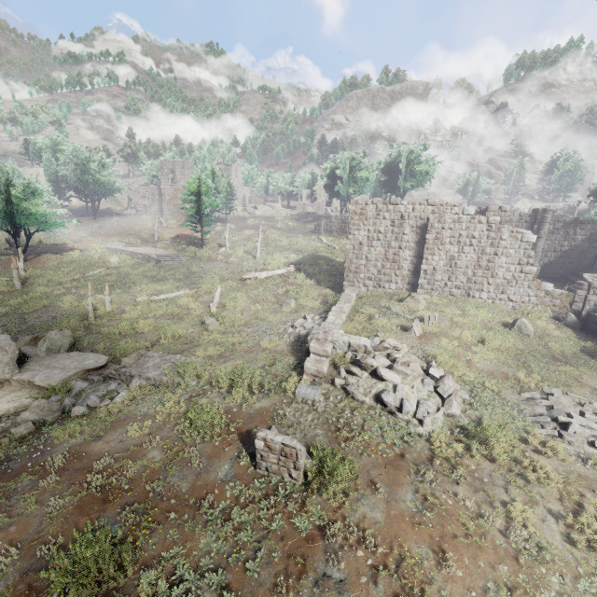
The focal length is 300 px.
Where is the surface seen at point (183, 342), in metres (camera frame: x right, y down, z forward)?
(-6.21, 2.39, 16.08)

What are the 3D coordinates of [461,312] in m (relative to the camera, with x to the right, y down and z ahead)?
(9.46, 0.84, 17.34)

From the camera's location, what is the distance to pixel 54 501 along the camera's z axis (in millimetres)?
7066

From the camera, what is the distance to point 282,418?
32.0 ft

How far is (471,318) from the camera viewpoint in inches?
667

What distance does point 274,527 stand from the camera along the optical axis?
6.97 meters

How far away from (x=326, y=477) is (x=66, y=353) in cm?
1406

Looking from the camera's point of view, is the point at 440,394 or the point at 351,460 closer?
the point at 351,460

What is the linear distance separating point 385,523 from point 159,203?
68.1 m

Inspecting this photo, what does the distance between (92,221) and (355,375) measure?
6946 centimetres

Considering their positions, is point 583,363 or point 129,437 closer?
point 129,437

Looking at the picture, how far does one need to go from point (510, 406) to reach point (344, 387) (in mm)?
6213

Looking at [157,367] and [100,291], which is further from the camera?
[100,291]

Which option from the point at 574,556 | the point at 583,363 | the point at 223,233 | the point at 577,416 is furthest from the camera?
the point at 223,233

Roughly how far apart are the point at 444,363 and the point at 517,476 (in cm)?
469

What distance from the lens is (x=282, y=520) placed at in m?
7.14

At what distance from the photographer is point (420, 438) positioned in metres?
9.44

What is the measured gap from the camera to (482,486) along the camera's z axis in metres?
8.25

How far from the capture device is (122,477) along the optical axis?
305 inches

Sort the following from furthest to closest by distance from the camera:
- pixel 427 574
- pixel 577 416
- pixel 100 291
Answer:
pixel 100 291
pixel 577 416
pixel 427 574

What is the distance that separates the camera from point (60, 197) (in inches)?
2559

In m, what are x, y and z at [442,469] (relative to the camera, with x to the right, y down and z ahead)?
(4.18, 4.97, 8.66)

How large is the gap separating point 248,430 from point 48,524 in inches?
192
